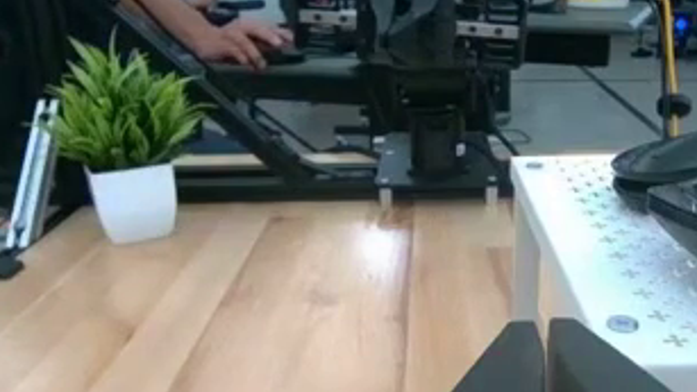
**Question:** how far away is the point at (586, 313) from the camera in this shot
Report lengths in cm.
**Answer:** 21.8

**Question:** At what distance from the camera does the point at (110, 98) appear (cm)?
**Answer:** 64.4

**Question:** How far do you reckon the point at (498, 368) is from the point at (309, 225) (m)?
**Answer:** 0.615

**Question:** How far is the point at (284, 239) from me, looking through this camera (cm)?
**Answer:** 66.7

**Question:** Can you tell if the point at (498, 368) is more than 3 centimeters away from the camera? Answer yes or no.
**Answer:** Yes.

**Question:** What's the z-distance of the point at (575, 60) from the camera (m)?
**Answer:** 1.005

